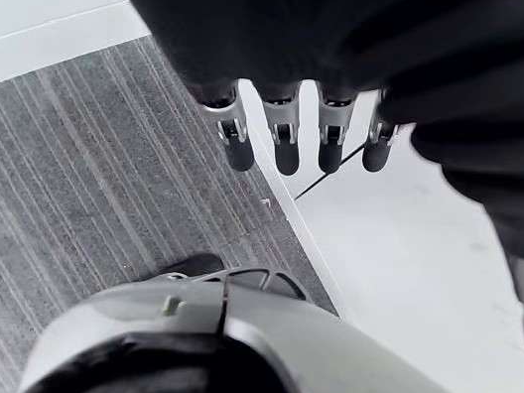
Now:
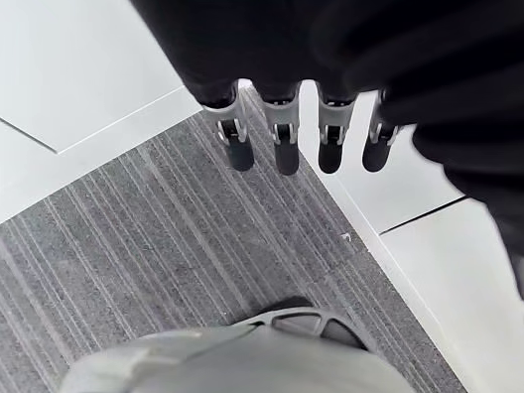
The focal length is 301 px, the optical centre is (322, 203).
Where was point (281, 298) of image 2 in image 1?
[190, 256]
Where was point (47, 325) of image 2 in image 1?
out of view
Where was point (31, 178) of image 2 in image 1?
out of view
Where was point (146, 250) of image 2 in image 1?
[35, 188]
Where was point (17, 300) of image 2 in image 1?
out of view
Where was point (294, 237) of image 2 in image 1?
[211, 196]
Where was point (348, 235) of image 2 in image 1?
[268, 201]
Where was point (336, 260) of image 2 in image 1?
[254, 224]
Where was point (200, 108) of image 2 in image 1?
[119, 41]
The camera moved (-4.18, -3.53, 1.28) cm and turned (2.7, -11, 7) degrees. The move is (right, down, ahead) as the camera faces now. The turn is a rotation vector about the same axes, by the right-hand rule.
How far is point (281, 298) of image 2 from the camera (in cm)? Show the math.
In image 1: (190, 256)
Lens distortion: small
Without the rotation = (190, 256) rotated by (-2.7, 11, -7) degrees = (261, 279)
Disparity in x = 261 − 281 = -20 px
Pixels from centre = 261 − 322 = -61 px
Depth = (focal length × move right − pixels from centre × move ahead) ÷ disparity = (301 × (-4.18) − (-61) × 1.28) ÷ (-20) = (-1258.18 − (-78.08)) ÷ (-20) = -1180.1 ÷ (-20) = 59.0 cm
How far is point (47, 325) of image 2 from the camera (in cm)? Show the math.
In image 1: out of view, so can't triangulate
Depth by eye ≈ 53.1 cm
